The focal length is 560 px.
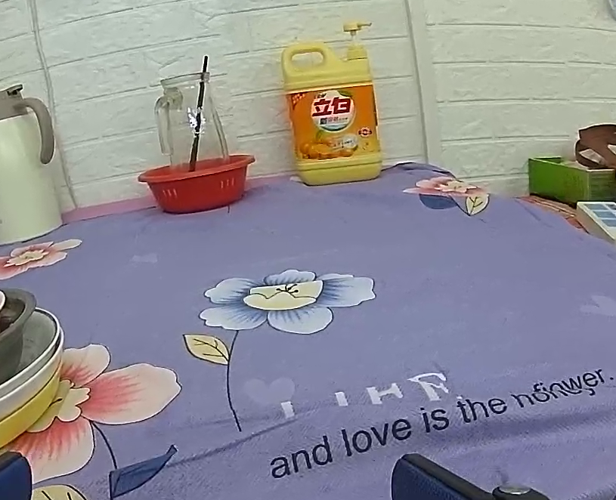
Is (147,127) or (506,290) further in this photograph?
(147,127)

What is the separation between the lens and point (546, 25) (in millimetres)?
1019

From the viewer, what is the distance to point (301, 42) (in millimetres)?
888

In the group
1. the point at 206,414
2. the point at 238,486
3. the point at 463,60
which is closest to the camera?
the point at 238,486

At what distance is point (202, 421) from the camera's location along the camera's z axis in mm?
293

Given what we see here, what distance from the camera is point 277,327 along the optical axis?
0.400 m

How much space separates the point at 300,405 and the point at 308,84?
0.680m

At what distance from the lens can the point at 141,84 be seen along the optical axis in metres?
0.935

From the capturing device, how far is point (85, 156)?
0.948 m

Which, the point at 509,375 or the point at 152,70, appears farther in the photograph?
the point at 152,70

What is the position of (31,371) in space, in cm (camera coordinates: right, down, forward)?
(-15.7, 6.7, 28.8)

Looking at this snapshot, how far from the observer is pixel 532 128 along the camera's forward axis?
1.070 metres

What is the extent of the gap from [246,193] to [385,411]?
690 millimetres

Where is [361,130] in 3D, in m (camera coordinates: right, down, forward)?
(0.090, -0.194, 0.902)

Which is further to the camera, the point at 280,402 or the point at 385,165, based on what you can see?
the point at 385,165

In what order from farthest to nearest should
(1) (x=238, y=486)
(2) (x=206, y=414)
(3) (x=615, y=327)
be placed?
(3) (x=615, y=327) > (2) (x=206, y=414) > (1) (x=238, y=486)

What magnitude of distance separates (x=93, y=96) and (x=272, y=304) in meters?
0.672

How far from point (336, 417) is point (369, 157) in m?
0.689

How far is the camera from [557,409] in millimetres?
252

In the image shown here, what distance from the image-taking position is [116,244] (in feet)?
2.283

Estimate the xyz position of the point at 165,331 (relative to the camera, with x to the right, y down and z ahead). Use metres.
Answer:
(-0.108, 0.061, 0.416)

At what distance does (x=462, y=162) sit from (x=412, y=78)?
18.6 cm

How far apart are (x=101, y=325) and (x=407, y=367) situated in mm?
255
